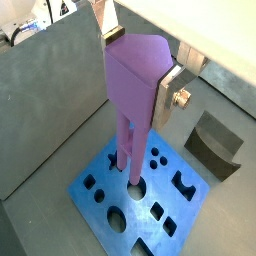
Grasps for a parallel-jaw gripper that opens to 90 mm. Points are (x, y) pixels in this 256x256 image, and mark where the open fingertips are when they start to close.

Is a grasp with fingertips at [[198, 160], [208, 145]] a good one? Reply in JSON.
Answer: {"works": true}

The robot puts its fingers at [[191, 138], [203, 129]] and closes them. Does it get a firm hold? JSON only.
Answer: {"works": false, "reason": "off_balance"}

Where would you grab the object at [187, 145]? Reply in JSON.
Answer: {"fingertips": [[222, 156], [233, 185]]}

